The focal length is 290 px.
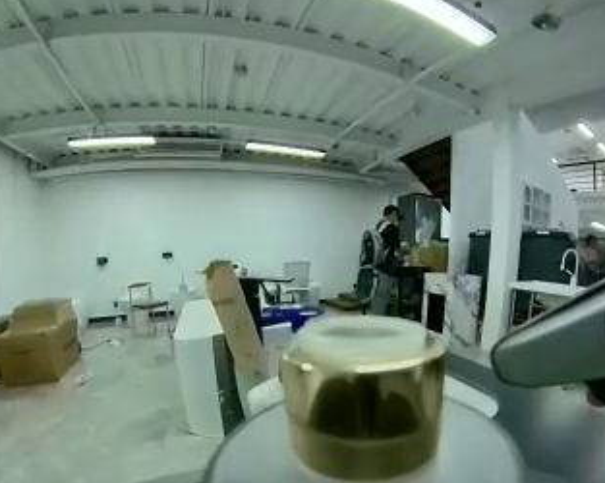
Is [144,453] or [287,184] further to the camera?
[287,184]

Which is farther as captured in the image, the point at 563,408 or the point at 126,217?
the point at 126,217

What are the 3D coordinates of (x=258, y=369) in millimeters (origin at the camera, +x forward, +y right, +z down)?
(244, -43, 112)

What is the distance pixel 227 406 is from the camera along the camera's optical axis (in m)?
0.346

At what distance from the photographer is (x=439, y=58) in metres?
2.465

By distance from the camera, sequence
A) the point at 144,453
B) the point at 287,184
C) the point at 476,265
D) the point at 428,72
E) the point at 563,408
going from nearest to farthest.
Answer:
the point at 563,408
the point at 144,453
the point at 428,72
the point at 476,265
the point at 287,184

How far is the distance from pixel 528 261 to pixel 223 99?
3.860 metres

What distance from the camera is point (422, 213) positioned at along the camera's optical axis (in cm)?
438.1

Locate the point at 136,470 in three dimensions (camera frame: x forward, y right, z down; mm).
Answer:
(1048, -850, 996)

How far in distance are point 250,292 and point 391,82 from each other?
3270 millimetres

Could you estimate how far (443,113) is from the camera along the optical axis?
340.7 cm

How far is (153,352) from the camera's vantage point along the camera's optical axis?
281.5 cm

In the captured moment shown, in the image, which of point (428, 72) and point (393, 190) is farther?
point (393, 190)

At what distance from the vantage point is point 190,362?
4.609 ft

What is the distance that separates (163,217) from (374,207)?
11.694 ft

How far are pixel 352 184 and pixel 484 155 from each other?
7.981ft

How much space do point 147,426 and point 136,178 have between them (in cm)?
397.2

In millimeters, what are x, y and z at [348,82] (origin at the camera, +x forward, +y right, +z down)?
(3087, 433, -1723)

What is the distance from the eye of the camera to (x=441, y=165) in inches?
158.91

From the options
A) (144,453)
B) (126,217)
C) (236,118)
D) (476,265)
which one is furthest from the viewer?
(126,217)

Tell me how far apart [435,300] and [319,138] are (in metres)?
2.729

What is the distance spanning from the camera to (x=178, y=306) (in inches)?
155.18

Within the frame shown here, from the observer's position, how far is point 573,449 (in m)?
0.171
